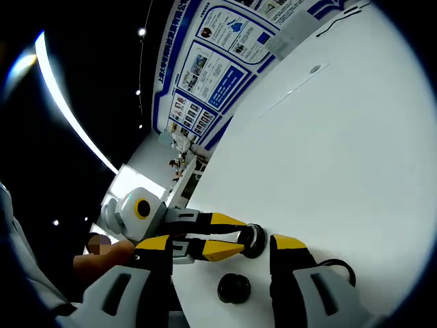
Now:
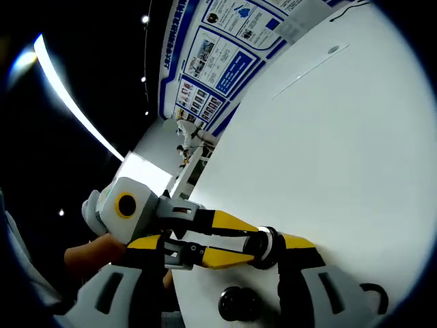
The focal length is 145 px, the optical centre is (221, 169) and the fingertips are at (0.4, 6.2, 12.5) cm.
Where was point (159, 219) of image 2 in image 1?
[166, 223]
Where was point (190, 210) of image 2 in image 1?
[193, 214]
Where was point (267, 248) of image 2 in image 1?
[253, 238]
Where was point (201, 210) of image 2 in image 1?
[202, 213]
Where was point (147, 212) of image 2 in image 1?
[159, 216]
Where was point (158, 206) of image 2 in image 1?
[167, 213]
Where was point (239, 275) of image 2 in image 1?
[234, 264]
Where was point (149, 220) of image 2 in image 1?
[158, 223]
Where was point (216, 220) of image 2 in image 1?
[213, 219]
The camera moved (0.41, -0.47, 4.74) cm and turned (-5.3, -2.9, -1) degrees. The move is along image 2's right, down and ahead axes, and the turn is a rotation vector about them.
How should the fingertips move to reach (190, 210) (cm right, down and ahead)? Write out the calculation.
Match in image 1: (193, 214)
Lens distortion: too large to triangulate
Depth: about 15.6 cm
Right of the camera: about -3.5 cm
Down from the camera: about 4.6 cm
Offset = (right, down, depth) - fingertips = (-3.5, 4.6, 15.6) - (0.4, 6.2, 12.5) = (-3.9, -1.6, 3.1) cm
Between the fingers? no
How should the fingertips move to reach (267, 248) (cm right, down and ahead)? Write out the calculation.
Match in image 1: (253, 238)
Lens distortion: too large to triangulate
Depth: about 10.9 cm
Right of the camera: about 4.0 cm
Down from the camera: about 6.9 cm
Offset = (right, down, depth) - fingertips = (4.0, 6.9, 10.9) - (0.4, 6.2, 12.5) = (3.6, 0.7, -1.6) cm
Between the fingers? maybe
